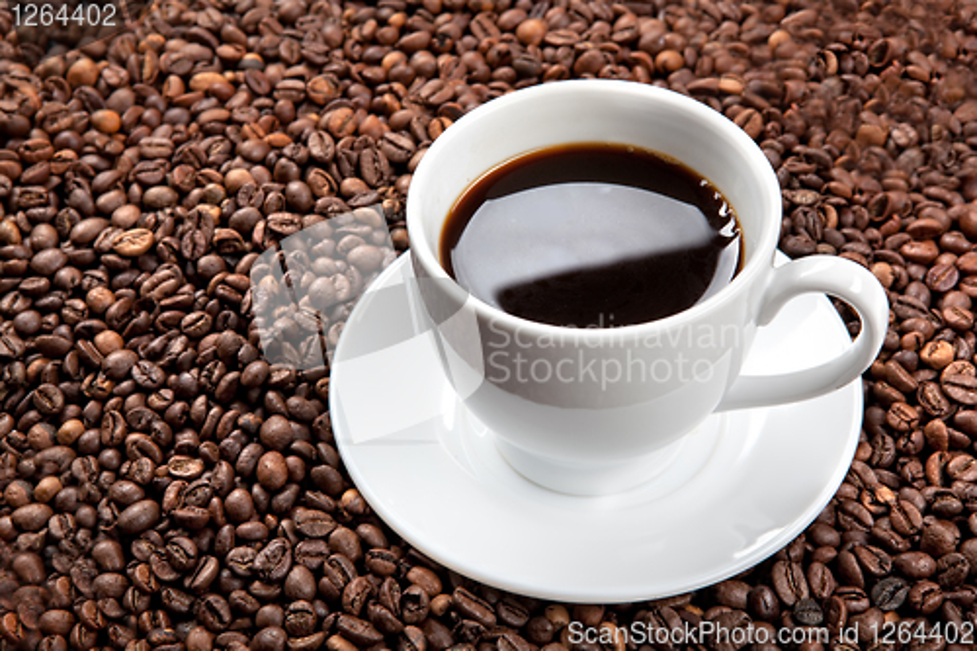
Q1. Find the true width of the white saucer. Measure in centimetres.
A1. 13.4 cm

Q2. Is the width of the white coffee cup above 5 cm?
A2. Yep

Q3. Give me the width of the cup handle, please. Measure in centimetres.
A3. 3.0 cm

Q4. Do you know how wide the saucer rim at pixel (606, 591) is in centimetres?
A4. 11.9 cm

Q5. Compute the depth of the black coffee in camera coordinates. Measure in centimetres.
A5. 32.0 cm

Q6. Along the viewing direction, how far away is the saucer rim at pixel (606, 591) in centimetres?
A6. 31.2 cm

